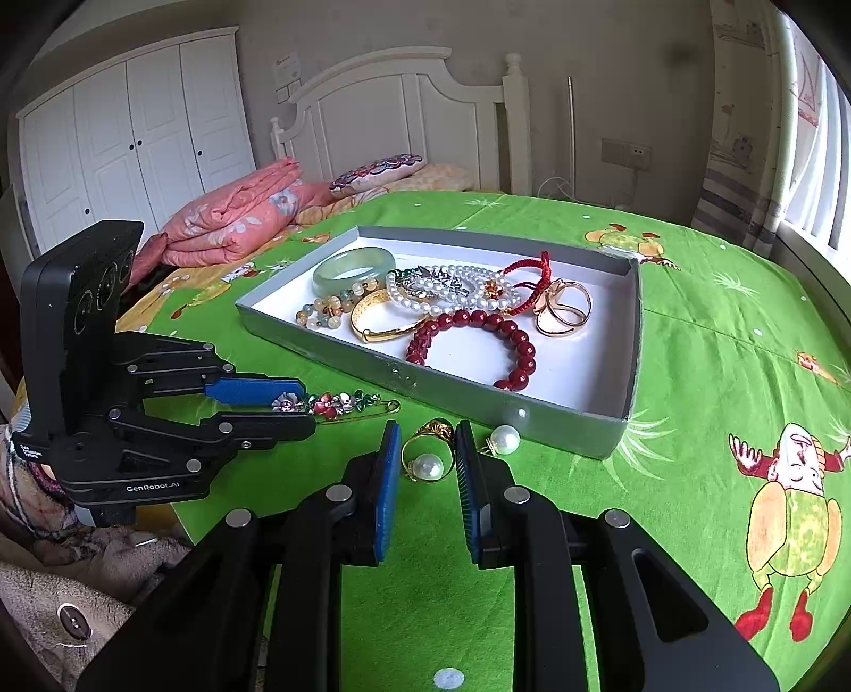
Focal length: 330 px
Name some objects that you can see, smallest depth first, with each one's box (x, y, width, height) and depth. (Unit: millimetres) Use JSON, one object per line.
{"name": "pearl earring", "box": [486, 425, 35, 31], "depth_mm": 141}
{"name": "gray jewelry tray", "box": [236, 227, 405, 232], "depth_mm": 162}
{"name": "red bead bracelet", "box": [406, 309, 130, 82], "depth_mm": 201}
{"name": "red cord bracelet", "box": [500, 251, 52, 65], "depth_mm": 225}
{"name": "multicolored bead bracelet", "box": [295, 278, 84, 51], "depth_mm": 245}
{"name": "gold bangle", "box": [350, 289, 75, 54], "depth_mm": 258}
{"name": "white pearl necklace", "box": [386, 265, 136, 52], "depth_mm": 261}
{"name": "green jade bangle", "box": [313, 247, 83, 49], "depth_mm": 314}
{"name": "pink floral quilt", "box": [130, 158, 204, 127], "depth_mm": 924}

